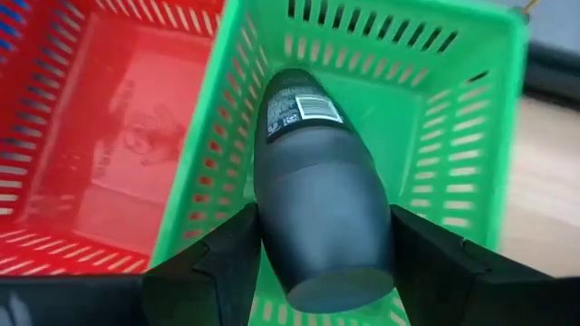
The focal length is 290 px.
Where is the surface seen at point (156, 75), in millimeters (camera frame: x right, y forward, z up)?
(-82, 178, 54)

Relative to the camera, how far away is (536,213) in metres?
0.159

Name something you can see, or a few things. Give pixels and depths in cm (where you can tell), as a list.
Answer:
- dark oblong bottle [316, 181]: 8.5 cm
- green tray [453, 118]

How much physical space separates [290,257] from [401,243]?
0.034m

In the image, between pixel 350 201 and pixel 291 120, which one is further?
pixel 291 120

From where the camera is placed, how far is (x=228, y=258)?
0.222ft

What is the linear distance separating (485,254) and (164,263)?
0.236 feet

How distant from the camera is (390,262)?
8.0cm

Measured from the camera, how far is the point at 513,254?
0.511 ft

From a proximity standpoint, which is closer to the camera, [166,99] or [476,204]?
[476,204]

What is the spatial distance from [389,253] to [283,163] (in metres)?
0.040

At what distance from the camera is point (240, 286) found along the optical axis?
3.03 inches

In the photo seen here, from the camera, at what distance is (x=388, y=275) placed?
0.080m

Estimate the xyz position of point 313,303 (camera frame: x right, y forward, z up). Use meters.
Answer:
(0.006, 0.087, -0.041)

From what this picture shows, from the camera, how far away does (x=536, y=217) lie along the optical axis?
0.159 meters

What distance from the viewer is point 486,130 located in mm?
116

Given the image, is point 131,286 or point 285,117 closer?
point 131,286

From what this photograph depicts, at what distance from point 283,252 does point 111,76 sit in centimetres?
16.3
